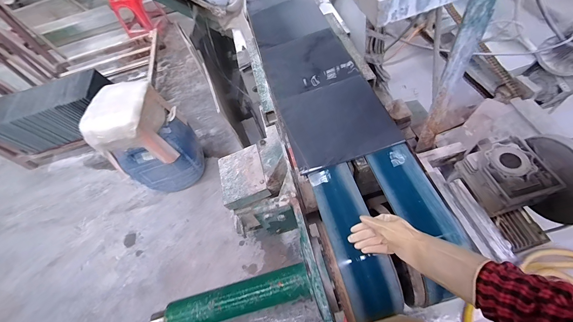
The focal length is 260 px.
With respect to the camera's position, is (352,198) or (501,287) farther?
(352,198)

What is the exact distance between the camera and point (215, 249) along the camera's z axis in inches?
57.68

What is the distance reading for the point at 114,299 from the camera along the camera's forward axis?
136.5 centimetres

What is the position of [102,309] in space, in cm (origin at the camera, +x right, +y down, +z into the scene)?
(-94.0, 76.0, 134.1)

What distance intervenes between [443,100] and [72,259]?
1996 mm

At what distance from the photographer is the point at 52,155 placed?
193.2 cm

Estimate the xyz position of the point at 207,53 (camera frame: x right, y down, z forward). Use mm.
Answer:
(-495, -670, 1636)

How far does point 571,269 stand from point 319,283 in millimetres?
1159

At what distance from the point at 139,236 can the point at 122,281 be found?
25.3 centimetres

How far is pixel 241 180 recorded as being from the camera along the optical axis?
1.236 m

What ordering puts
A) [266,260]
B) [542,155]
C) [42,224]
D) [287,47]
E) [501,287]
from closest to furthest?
[501,287] < [542,155] < [287,47] < [266,260] < [42,224]

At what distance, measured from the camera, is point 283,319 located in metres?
1.212

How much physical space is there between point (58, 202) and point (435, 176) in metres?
2.199

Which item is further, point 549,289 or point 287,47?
point 287,47

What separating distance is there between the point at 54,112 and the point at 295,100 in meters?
1.679

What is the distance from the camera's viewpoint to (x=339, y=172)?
2.369 ft

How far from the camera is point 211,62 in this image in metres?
1.676

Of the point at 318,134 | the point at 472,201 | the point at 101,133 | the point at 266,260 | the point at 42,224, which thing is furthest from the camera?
the point at 42,224

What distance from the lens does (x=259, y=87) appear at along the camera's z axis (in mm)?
978

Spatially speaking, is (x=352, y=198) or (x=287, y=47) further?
(x=287, y=47)

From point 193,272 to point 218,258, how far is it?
0.141 meters

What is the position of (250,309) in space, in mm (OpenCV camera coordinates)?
(-94, 389, 686)

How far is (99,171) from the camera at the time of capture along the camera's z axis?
1.887m
